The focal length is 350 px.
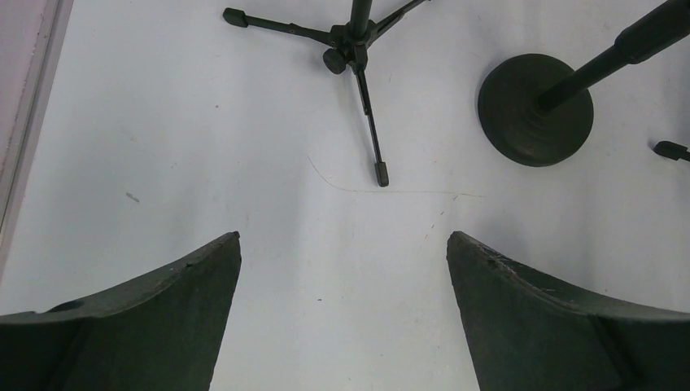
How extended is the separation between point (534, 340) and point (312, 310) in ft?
0.767

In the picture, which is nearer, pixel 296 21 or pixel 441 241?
pixel 441 241

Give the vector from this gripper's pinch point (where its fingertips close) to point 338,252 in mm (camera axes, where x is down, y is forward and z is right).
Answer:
(30, 153, -7)

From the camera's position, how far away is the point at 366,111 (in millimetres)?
303

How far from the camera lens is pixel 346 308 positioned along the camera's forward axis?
296 millimetres

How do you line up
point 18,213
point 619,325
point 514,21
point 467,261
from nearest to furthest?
point 619,325
point 467,261
point 18,213
point 514,21

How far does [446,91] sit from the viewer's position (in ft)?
1.098

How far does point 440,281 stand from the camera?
0.306 metres

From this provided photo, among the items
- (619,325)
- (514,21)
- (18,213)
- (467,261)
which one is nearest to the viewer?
(619,325)

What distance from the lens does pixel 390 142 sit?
32.2 centimetres

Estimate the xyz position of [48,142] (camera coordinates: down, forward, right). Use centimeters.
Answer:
(-4.5, 29.5, -25.5)

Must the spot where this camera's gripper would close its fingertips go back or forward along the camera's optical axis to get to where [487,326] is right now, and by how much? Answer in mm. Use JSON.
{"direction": "back", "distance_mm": 42}

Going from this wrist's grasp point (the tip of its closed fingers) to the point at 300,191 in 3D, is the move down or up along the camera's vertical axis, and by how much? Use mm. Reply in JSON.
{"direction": "up", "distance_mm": 23}

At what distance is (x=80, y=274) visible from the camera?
0.924 feet

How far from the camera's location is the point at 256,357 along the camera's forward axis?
0.931ft

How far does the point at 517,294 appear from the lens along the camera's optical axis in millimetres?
88

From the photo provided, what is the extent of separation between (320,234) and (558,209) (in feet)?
0.734

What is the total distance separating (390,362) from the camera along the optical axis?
0.292m

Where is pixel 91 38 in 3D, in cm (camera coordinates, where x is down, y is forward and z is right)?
(-14.2, 31.2, -23.1)

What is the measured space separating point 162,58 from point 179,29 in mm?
32

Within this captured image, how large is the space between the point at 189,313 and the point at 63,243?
262 mm

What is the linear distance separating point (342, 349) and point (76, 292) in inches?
8.68

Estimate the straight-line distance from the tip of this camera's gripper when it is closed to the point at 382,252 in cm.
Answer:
16.3

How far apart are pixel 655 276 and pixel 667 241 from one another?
0.037 metres

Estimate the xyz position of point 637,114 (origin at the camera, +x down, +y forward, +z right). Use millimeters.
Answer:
(-82, 349, 292)

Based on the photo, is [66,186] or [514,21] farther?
[514,21]
